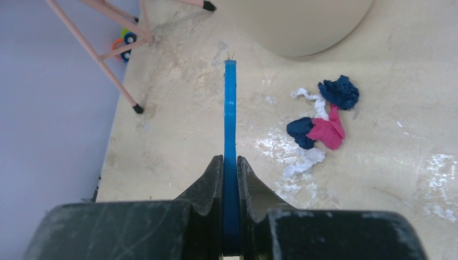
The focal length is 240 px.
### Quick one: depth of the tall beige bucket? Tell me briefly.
Estimated at 298 mm.

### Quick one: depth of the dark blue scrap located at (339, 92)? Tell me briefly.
Estimated at 335 mm.

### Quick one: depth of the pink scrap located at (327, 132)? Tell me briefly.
Estimated at 321 mm.

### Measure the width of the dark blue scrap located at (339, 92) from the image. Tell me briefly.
49 mm or so.

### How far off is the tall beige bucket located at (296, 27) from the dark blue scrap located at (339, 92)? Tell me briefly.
Close to 111 mm.

